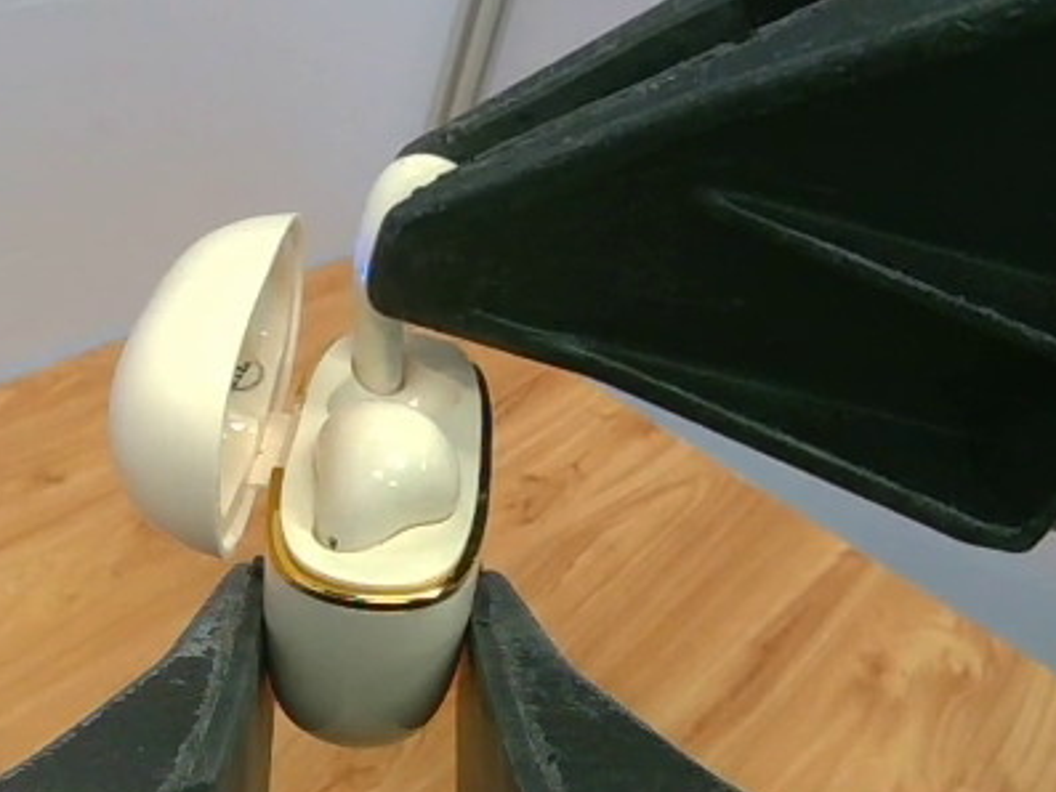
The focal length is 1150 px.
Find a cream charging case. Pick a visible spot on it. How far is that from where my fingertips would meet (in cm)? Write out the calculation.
Where the fingertips would meet: pixel (371, 592), depth ≈ 14.9 cm
Cream charging case: pixel (216, 434), depth ≈ 10.8 cm
Forward = object depth - fingertip depth = 10.8 - 14.9 = -4.1 cm
Right of the fingertips ≈ -1.4 cm
Down from the fingertips ≈ -2.0 cm
Distance = sqrt(forward^2 + right^2 + down^2) = sqrt((-4.1)^2 + (-1.4)^2 + (-2.0)^2) = 4.8 cm
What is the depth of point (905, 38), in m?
0.102
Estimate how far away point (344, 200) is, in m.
0.905
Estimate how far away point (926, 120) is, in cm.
10.8
